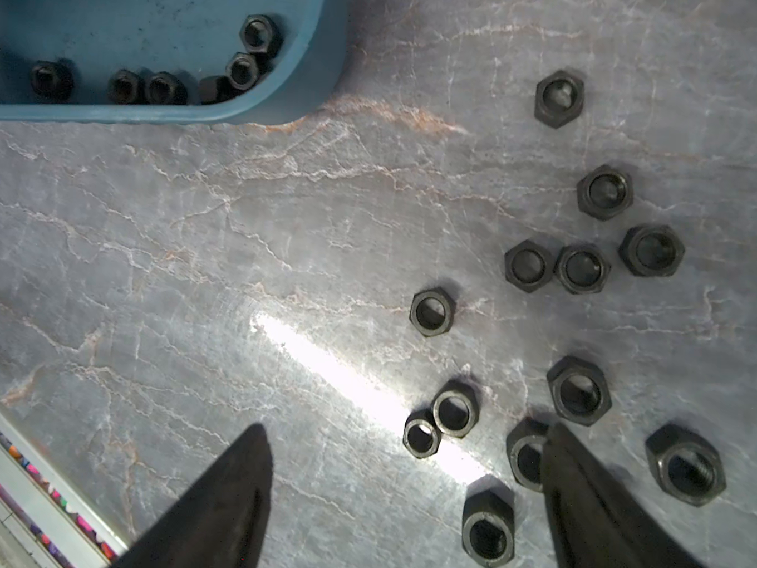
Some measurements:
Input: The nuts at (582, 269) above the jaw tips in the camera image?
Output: yes
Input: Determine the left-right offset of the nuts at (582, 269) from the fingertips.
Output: 8.2 cm right
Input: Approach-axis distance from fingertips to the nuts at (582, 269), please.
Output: 8.6 cm
